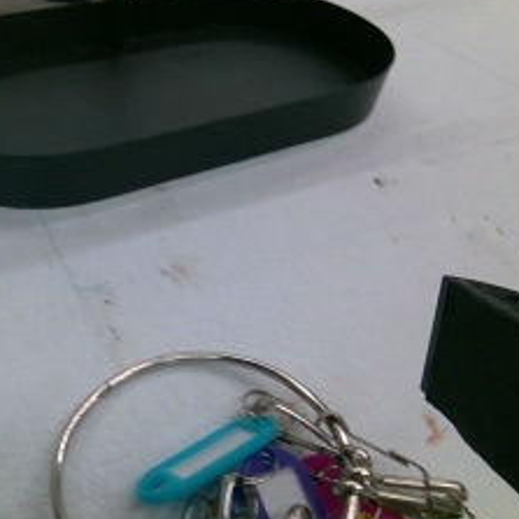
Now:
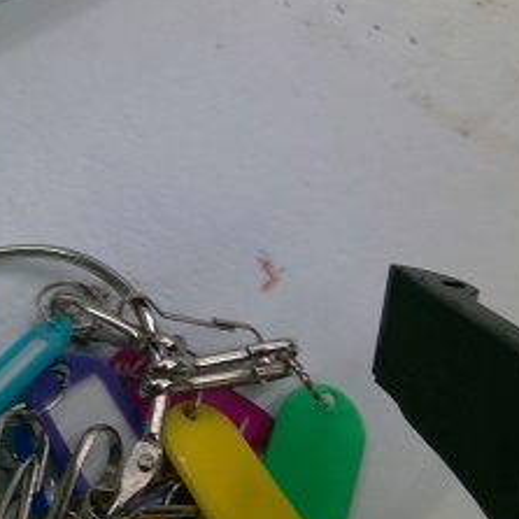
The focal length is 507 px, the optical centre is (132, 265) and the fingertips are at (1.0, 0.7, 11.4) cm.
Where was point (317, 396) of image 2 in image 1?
out of view
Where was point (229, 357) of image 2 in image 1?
[409, 482]
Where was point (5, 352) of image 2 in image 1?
[212, 434]
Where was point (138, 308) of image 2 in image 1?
[332, 424]
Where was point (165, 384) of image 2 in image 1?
[358, 487]
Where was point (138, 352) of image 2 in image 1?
[331, 458]
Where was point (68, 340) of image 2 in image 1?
[274, 435]
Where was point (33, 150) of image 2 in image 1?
[243, 286]
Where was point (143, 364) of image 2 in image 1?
[335, 468]
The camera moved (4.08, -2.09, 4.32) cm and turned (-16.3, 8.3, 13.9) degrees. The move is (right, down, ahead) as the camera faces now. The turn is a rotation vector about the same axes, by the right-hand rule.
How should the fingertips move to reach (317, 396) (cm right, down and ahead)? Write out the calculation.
Same point in image 1: out of view, so can't triangulate
Depth ~ 12.1 cm
Right of the camera = (x - centre x) * depth / focal length = (317 - 132) * 12.1 / 507 = 4.4 cm
Down from the camera = (y - centre y) * depth / focal length = (396 - 265) * 12.1 / 507 = 3.1 cm
Offset = (right, down, depth) - fingertips = (4.4, 3.1, 12.1) - (1.0, 0.7, 11.4) = (3.4, 2.4, 0.7) cm
Between the fingers? no
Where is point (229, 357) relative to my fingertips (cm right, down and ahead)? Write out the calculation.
Same point in image 1: (409, 482)
Lens distortion: small
Corrected for the turn = (409, 482) rotated by (16.3, -8.3, -13.9) degrees = (330, 264)
Shift in x = 330 - 229 = 101 px
Pixels from centre = 330 - 132 = 198 px
Depth = (focal length * move right - pixels from centre * move ahead) / shift = (507 * 4.08 - 198 * 4.32) / 101 = (2068.56 - 855.36) / 101 = 1213.2 / 101 = 12.0 cm
Right of the camera = (x - centre x) * depth / focal length = (229 - 132) * 12.0 / 507 = 2.3 cm
Down from the camera = (y - centre y) * depth / focal length = (357 - 265) * 12.0 / 507 = 2.2 cm
Offset = (right, down, depth) - fingertips = (2.3, 2.2, 12.0) - (1.0, 0.7, 11.4) = (1.3, 1.5, 0.6) cm
Between the fingers? maybe
